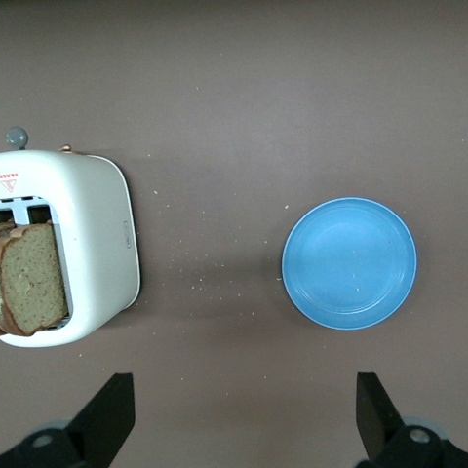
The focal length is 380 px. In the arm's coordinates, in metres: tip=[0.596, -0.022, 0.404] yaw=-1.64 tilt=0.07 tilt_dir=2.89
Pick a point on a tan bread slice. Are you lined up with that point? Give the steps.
Tan bread slice: at (25, 292)
Spot straight below the gripper: (267, 236)
Offset right in the picture ≈ -0.236 m
Offset up in the picture ≈ -0.018 m
Picture right, in the arm's axes = (cos(yaw), sin(yaw)) = (cos(-1.64), sin(-1.64)) = (-0.069, -0.998)
Picture up, in the arm's axes = (-sin(yaw), cos(yaw)) = (0.998, -0.069)
Move = offset right * picture right + offset up * picture up = -0.236 * (-0.069, -0.998) + (-0.018) * (0.998, -0.069) = (-0.002, 0.237) m
Target = tip + move = (0.596, -0.022) + (-0.002, 0.237) = (0.594, 0.215) m
Distance to move = sqrt((-0.002)^2 + 0.237^2) = 0.237 m
Lined up (within 0.02 m)? 0.237 >= 0.02, so no
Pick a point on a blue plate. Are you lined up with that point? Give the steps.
Blue plate: at (350, 253)
Spot straight below the gripper: (267, 236)
Offset right in the picture ≈ 0.125 m
Offset up in the picture ≈ -0.026 m
Picture right, in the arm's axes = (cos(yaw), sin(yaw)) = (cos(-1.64), sin(-1.64)) = (-0.069, -0.998)
Picture up, in the arm's axes = (-sin(yaw), cos(yaw)) = (0.998, -0.069)
Move = offset right * picture right + offset up * picture up = 0.125 * (-0.069, -0.998) + (-0.026) * (0.998, -0.069) = (-0.035, -0.123) m
Target = tip + move = (0.596, -0.022) + (-0.035, -0.123) = (0.561, -0.145) m
Distance to move = sqrt((-0.035)^2 + (-0.123)^2) = 0.128 m
Lined up (within 0.02 m)? 0.128 >= 0.02, so no
